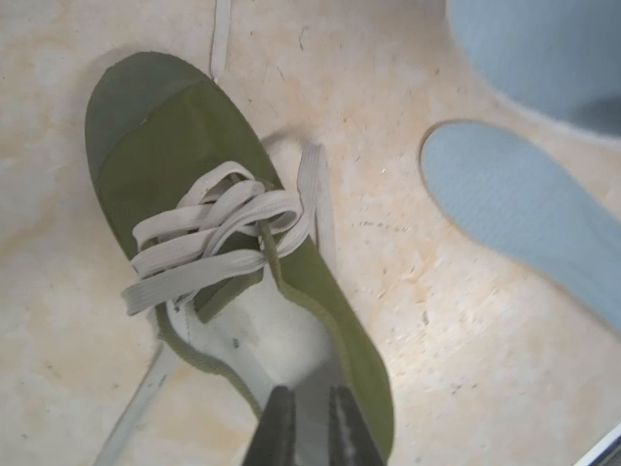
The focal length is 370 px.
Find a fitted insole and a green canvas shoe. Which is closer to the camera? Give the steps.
Fitted insole: pixel (500, 189), depth ≈ 27.3 cm
Green canvas shoe: pixel (217, 235), depth ≈ 16.2 cm
Compare the depths: 16.2 < 27.3
Answer: green canvas shoe
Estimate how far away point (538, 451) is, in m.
0.261
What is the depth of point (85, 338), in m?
0.231
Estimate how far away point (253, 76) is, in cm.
26.1
